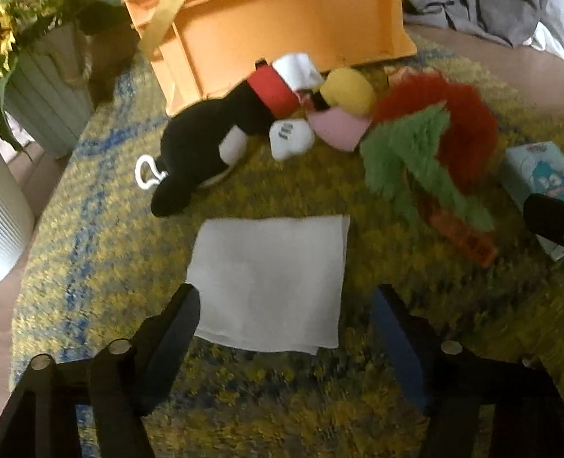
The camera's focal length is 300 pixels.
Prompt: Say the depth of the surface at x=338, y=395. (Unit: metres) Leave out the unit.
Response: 0.110

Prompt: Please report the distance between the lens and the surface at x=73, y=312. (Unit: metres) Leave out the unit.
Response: 0.157

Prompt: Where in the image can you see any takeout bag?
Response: not visible

